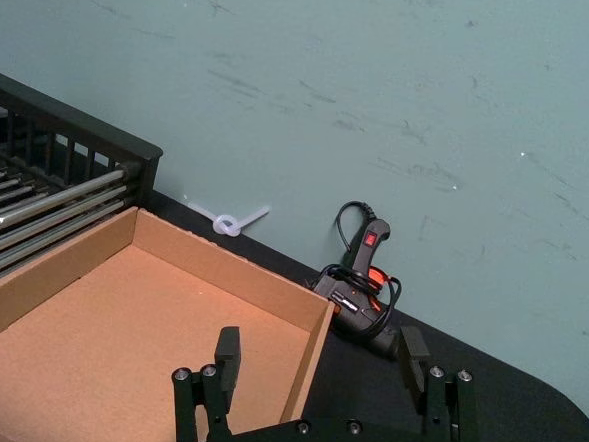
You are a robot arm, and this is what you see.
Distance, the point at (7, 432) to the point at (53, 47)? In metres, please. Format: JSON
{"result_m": 0.424}
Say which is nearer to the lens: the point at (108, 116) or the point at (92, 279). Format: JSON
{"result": "point at (92, 279)"}
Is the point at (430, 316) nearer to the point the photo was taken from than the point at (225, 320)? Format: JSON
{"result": false}
